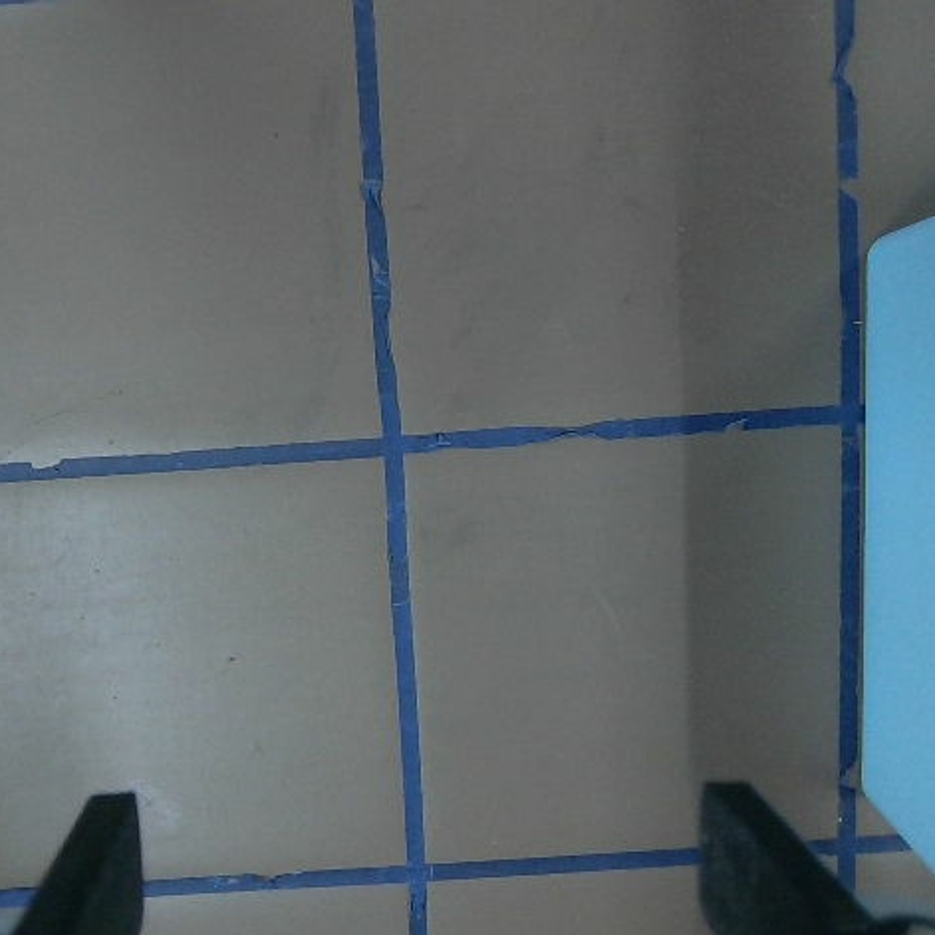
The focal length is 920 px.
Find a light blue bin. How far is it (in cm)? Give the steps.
Position in the image: (922, 272)
Opposite edges: (919, 225), (919, 852)
Span in pixels = 852 - 225 = 627 px
Real span ≈ 29.8 cm
Distance = focal length × real span / span in pixels = 920 × 29.8 / 627 = 43.7 cm
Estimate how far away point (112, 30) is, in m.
0.457
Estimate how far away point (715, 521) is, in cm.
48.7
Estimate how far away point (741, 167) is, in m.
0.462
